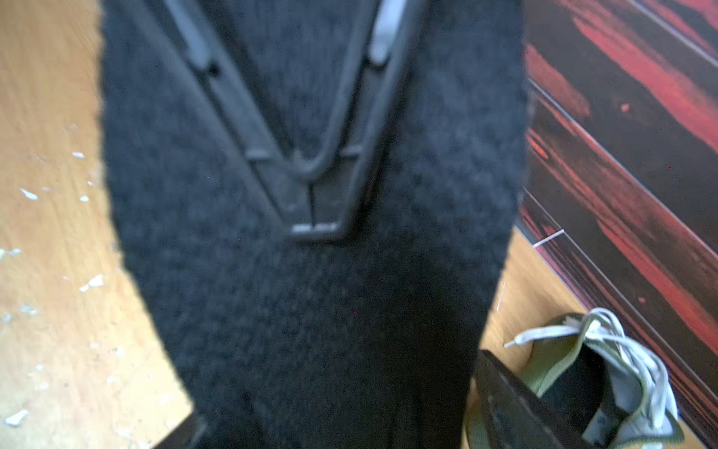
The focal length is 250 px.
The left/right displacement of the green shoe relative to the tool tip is 27.8 cm to the right.
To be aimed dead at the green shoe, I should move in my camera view down.
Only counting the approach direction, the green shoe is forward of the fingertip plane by 12.7 cm.
